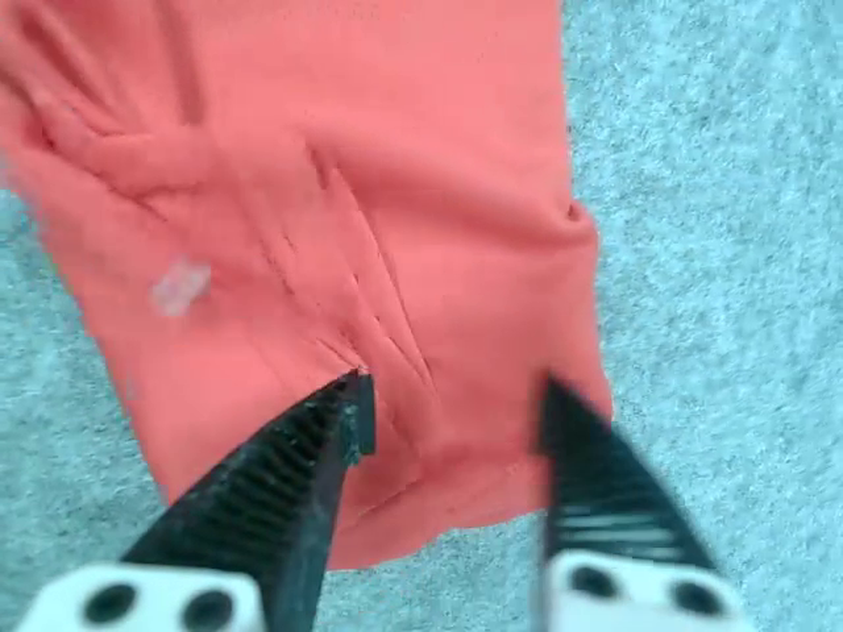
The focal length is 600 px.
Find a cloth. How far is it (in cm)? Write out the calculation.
Location: (291, 194)
Endpoints: (67, 284), (592, 284)
Size in the image = 592 - 67 = 525 px
True size ~ 12.9 cm
Depth = focal length * true size / size in the image = 600 * 12.9 / 525 = 14.7 cm
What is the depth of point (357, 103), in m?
0.135
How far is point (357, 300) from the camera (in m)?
0.148
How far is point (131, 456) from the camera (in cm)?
17.2
